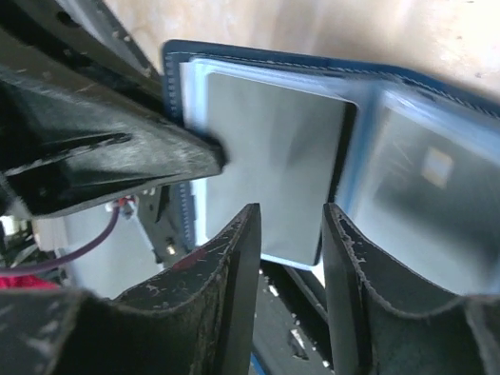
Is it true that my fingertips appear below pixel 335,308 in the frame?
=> No.
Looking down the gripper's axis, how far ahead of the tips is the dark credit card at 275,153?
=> Estimated 2.1 centimeters.
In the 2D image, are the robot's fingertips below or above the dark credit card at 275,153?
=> The robot's fingertips appear below the dark credit card at 275,153 in the 2D image.
